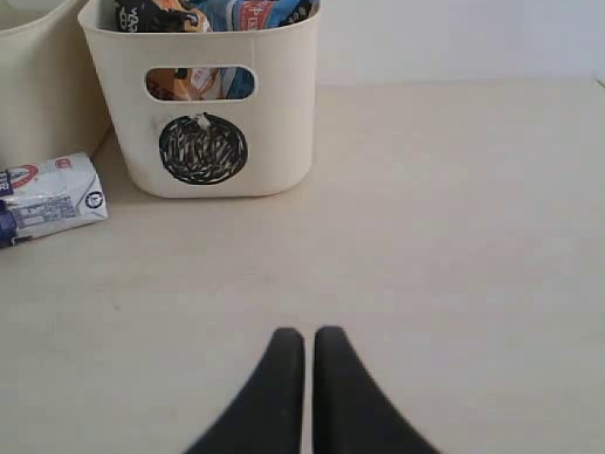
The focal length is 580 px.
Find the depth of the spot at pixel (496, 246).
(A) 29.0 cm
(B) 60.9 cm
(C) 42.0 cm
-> (C)
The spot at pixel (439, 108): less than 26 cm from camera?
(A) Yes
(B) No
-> (B)
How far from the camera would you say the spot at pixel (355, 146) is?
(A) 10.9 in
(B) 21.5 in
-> (B)
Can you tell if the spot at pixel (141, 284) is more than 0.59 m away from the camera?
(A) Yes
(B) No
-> (B)
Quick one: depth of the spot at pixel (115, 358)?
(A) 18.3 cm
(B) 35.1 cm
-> (B)
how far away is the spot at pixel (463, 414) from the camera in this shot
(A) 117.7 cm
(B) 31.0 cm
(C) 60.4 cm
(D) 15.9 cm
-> (B)
